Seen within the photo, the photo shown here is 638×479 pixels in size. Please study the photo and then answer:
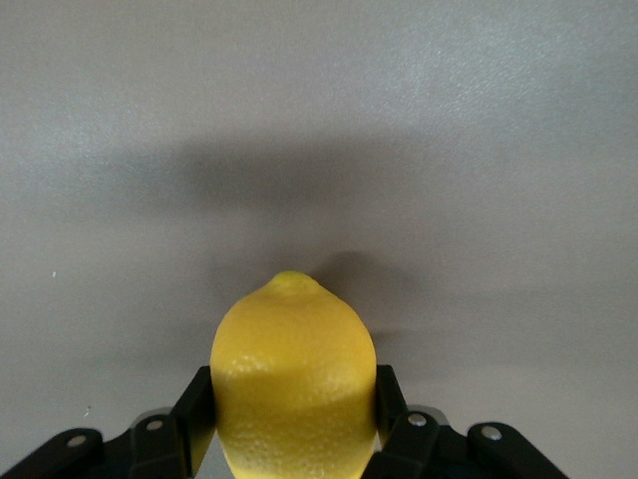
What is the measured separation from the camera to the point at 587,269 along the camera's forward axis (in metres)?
0.16

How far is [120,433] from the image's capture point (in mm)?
216

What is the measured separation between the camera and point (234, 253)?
0.579ft

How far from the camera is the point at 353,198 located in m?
0.16

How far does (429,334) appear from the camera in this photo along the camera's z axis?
0.18 meters

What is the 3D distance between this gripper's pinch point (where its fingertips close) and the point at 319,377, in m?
0.04

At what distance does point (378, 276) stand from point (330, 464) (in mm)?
78

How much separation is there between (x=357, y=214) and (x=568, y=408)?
0.451 feet

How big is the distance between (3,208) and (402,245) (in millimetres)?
189

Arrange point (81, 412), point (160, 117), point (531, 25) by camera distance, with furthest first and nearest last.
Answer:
point (81, 412) > point (160, 117) > point (531, 25)

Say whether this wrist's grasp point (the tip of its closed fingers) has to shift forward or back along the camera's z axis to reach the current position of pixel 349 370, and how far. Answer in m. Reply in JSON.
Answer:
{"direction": "back", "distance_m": 0.036}

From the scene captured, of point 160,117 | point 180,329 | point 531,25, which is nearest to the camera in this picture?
point 531,25

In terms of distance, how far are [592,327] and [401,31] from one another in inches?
5.87

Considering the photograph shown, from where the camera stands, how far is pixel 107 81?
16.1 cm

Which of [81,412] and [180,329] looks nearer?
[180,329]

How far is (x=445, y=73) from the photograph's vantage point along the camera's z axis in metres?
0.15

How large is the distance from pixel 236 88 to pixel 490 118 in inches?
3.98

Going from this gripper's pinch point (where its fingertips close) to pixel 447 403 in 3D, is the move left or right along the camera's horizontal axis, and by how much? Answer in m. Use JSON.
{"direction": "right", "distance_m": 0.072}

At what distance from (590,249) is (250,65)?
158 millimetres

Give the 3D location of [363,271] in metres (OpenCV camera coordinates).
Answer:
(0.019, 0.014, 0.172)

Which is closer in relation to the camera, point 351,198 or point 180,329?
point 351,198

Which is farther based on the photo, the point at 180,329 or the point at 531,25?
the point at 180,329

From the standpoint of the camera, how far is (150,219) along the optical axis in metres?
0.18

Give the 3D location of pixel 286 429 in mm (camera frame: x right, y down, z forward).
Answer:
(-11, 60, 122)

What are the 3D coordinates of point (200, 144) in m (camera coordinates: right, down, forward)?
(-0.051, -0.041, 0.164)

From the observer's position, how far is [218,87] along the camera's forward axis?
6.15 inches

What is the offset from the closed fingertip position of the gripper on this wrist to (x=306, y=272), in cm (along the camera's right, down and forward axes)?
(0.4, -4.5, 1.1)
